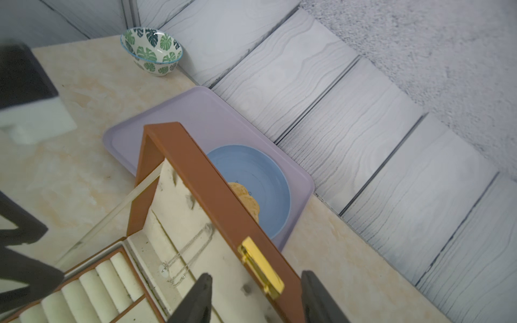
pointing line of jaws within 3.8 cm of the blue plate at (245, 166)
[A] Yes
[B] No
B
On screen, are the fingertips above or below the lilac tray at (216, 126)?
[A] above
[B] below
B
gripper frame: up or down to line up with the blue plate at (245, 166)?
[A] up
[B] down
B
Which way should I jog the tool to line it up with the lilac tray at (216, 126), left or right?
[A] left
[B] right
A
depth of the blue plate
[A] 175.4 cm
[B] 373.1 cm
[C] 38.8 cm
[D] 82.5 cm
C
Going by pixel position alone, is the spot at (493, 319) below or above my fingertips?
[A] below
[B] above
A
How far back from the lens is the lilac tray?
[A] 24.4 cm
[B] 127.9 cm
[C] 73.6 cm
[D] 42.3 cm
D
